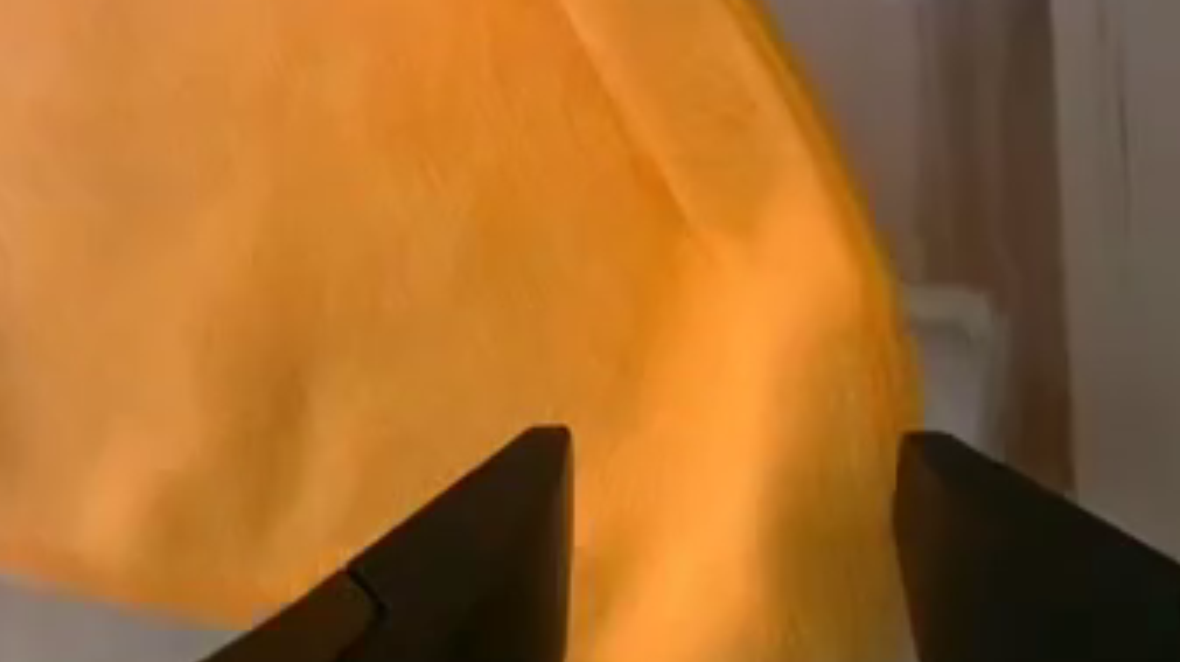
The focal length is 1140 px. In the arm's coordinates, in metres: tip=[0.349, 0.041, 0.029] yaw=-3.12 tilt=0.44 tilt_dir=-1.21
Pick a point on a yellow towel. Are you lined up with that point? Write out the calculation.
Yellow towel: at (173, 138)
Where the gripper would land: (773, 460)
Error right in the picture ≈ -0.084 m
Error up in the picture ≈ 0.044 m
Picture right, in the arm's axes = (cos(yaw), sin(yaw)) = (cos(-3.12), sin(-3.12)) = (-1.000, -0.022)
Picture up, in the arm's axes = (-sin(yaw), cos(yaw)) = (0.022, -1.000)
Move = error right × picture right + error up × picture up = -0.084 × (-1.000, -0.022) + 0.044 × (0.022, -1.000) = (0.085, -0.042) m
Goal = tip + move = (0.349, 0.041) + (0.085, -0.042) = (0.434, -0.001) m
Length of the move = √(0.085² + (-0.042)²) = 0.095 m
Lined up (within 0.02 m)? 0.095 ≥ 0.02, so no
